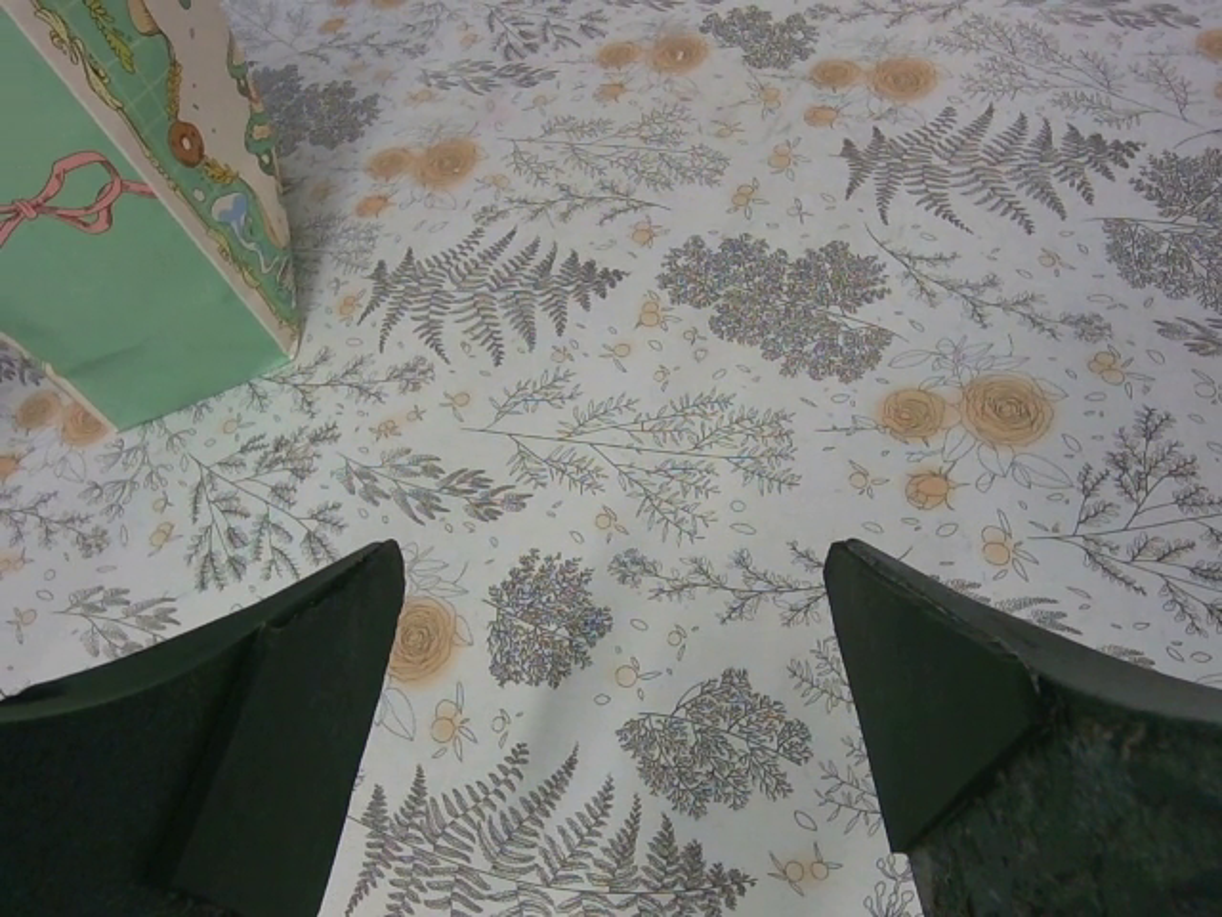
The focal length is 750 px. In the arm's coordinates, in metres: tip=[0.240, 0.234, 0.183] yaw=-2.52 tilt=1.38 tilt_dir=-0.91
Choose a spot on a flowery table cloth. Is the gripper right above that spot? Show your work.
Flowery table cloth: at (690, 295)
Going straight down, the gripper lands at: (699, 721)
Error right in the image ≈ 0.007 m
Error up in the image ≈ 0.220 m
Image right, in the arm's axes = (cos(yaw), sin(yaw)) = (cos(-2.52), sin(-2.52)) = (-0.813, -0.582)
Image up, in the arm's axes = (-sin(yaw), cos(yaw)) = (0.582, -0.813)
Move = error right · image right + error up · image up = 0.007 · (-0.813, -0.582) + 0.220 · (0.582, -0.813) = (0.122, -0.183) m
Target = tip + move = (0.240, 0.234) + (0.122, -0.183) = (0.362, 0.051) m
Length of the move = √(0.122² + (-0.183)²) = 0.220 m
Lined up (within 0.02 m)? 0.220 ≥ 0.02, so no
